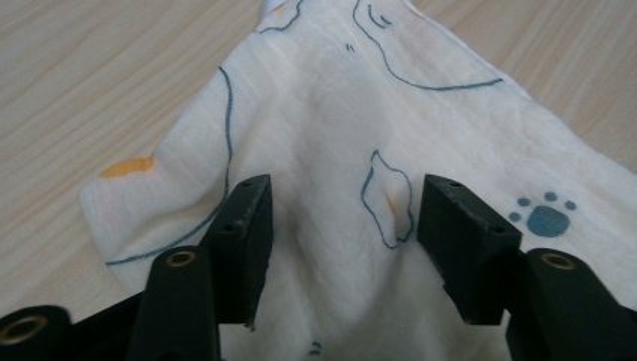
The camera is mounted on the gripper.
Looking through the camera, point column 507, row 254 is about 67 mm away.
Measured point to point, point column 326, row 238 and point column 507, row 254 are 42 mm apart.
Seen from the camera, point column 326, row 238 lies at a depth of 88 mm.
